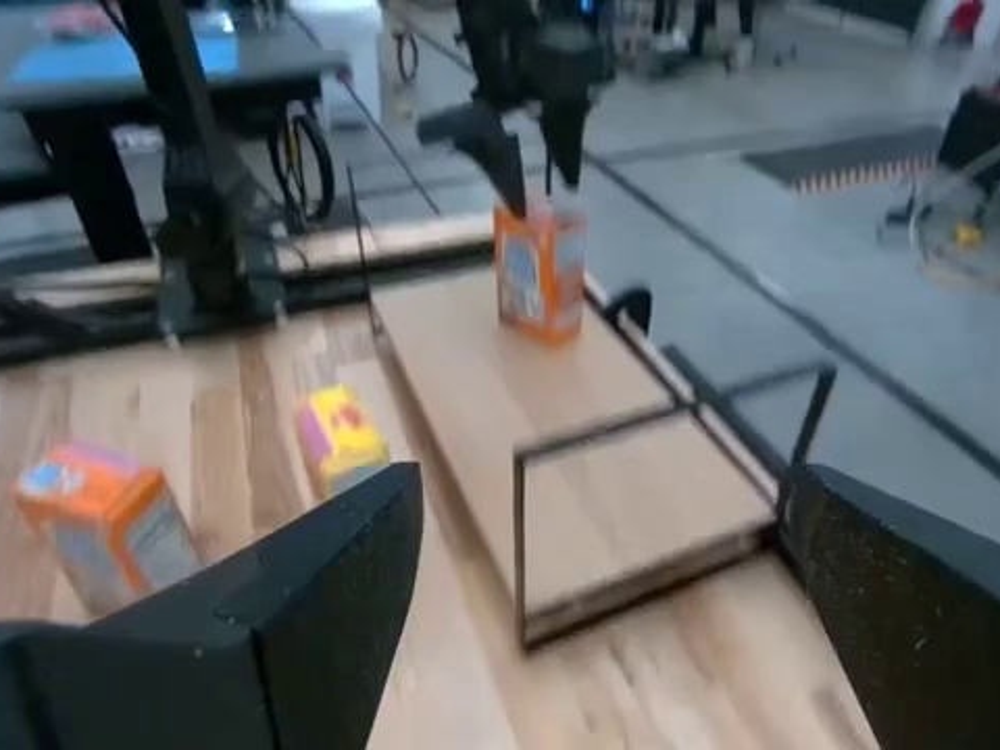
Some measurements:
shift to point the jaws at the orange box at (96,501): 10.2 inches left, then 5.3 inches down
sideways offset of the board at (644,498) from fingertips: 2.3 inches right
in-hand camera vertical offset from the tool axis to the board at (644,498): 7.5 inches down
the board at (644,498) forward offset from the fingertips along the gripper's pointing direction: 12.9 inches
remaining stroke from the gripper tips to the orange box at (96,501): 8.9 inches
